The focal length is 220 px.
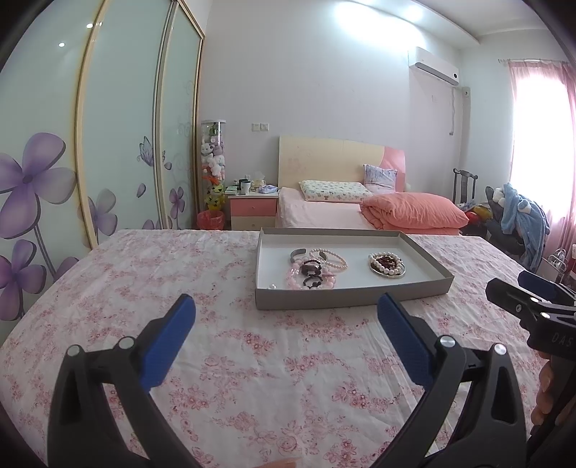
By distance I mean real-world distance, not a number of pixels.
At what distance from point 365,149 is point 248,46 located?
1773 mm

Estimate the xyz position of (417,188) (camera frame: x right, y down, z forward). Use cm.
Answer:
(172.3, -62.3, 252.9)

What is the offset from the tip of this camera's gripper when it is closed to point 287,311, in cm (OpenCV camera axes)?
(0.0, 6.8, 15.3)

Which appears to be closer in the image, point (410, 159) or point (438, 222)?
point (438, 222)

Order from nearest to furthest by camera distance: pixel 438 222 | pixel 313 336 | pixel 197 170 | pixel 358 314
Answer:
pixel 313 336
pixel 358 314
pixel 438 222
pixel 197 170

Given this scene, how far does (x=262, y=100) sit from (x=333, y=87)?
2.602ft

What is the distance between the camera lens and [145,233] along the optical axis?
49.0 centimetres

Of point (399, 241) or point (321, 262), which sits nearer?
point (321, 262)

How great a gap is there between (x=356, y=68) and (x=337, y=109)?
62.0cm

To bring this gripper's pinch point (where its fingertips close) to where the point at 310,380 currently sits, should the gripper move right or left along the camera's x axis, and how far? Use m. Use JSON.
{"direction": "right", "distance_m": 0.023}

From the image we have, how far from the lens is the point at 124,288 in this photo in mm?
284

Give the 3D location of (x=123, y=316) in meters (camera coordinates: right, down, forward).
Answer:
(-0.226, 0.113, 0.229)

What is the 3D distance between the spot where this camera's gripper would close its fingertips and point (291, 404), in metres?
0.12

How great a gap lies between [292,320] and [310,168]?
2157 millimetres

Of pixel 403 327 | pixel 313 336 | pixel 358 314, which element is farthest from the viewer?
pixel 358 314

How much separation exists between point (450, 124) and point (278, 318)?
11.333 feet

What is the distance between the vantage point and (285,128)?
214.6cm

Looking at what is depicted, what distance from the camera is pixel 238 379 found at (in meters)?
0.18

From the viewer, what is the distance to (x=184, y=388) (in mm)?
161

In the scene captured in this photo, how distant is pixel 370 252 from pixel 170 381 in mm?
423

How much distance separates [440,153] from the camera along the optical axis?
236.4cm

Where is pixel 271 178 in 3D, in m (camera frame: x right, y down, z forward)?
(-0.171, -0.616, 2.338)

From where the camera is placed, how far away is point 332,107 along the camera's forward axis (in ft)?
6.84

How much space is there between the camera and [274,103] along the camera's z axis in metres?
2.02

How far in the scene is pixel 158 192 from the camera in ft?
4.60

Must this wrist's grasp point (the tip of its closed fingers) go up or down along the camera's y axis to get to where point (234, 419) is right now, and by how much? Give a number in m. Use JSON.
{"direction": "down", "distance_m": 0.127}
